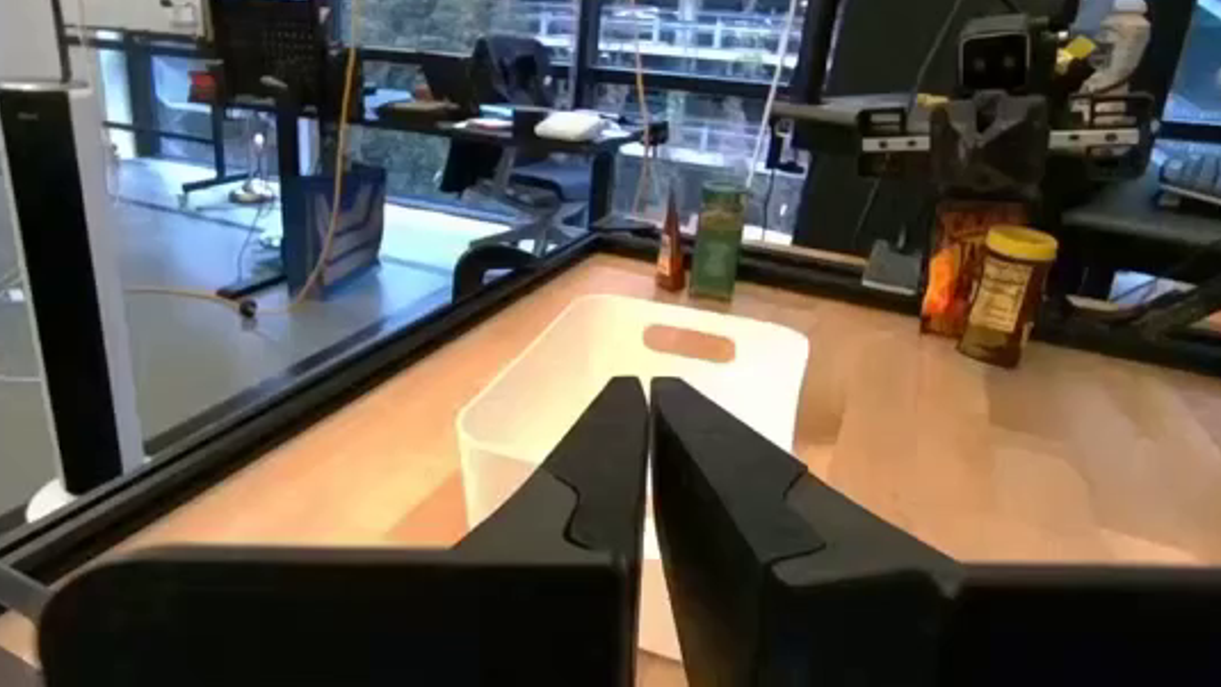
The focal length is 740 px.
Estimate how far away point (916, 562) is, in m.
0.057
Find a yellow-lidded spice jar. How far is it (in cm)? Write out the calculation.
Pixel: (1021, 252)
Edge pixels: (991, 361), (1025, 229)
Apparent size = sqrt((1025 - 991)^2 + (361 - 229)^2) = 136 px
Actual size: about 11.0 cm
Depth = focal length * actual size / apparent size = 740 * 11.0 / 136 = 59.9 cm
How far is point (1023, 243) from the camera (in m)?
0.578
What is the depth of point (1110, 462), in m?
0.468
